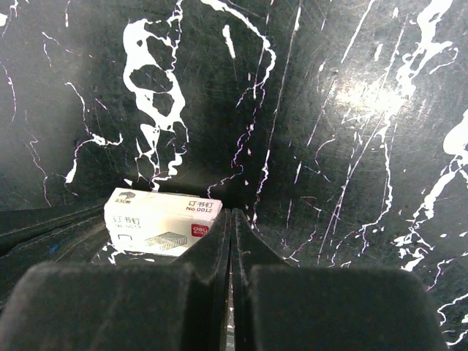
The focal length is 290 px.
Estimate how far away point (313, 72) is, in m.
0.10
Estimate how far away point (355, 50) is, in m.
0.10
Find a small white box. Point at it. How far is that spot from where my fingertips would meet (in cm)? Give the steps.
Where the fingertips would meet: pixel (231, 216), depth ≈ 14.9 cm
Small white box: pixel (161, 223), depth ≈ 13.5 cm
Ahead = object depth − fingertip depth = 13.5 − 14.9 = -1.4 cm
Right of the fingertips ≈ -3.3 cm
Down from the fingertips ≈ 0.1 cm
Straight-line distance = √(ahead² + right² + down²) = √((-1.4)² + (-3.3)² + 0.1²) = 3.6 cm
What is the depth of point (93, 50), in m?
0.11
